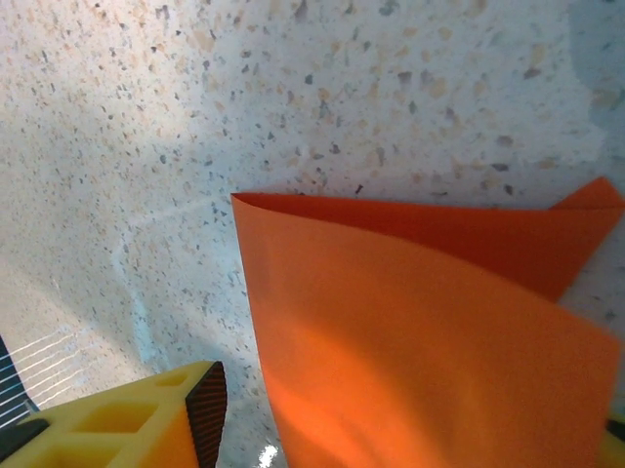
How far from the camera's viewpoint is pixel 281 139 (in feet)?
0.303

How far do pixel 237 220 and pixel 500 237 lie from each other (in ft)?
0.227

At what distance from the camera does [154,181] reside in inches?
5.33

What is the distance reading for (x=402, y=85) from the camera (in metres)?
0.070

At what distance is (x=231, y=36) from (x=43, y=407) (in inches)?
24.34

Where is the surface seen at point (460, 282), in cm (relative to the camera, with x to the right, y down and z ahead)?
(2.8, 0.8, 7.2)

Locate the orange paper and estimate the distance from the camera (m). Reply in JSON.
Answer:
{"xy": [420, 332], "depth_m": 0.080}

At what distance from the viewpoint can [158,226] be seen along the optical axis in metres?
0.145

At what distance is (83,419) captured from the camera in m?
0.063

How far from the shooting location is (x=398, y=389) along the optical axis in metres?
0.089

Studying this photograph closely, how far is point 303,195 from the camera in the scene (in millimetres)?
94

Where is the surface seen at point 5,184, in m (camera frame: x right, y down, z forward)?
(-0.209, -0.036, 0.256)

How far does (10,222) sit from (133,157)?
0.218 meters

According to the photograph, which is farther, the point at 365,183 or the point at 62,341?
the point at 62,341

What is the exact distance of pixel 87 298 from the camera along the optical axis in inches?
9.06

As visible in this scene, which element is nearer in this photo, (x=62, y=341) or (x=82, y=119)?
(x=82, y=119)

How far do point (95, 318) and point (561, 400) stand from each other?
0.246 m

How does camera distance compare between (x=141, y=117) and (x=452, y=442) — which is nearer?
(x=452, y=442)
